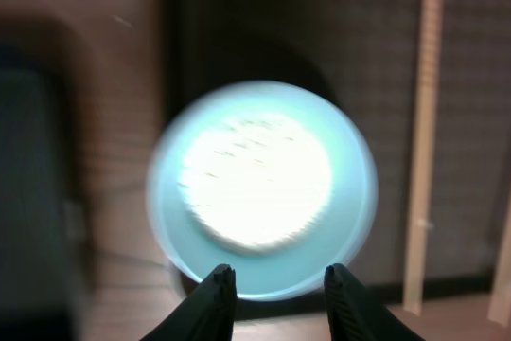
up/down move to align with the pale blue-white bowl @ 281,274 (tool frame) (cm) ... down by 8
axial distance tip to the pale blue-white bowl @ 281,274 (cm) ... 8
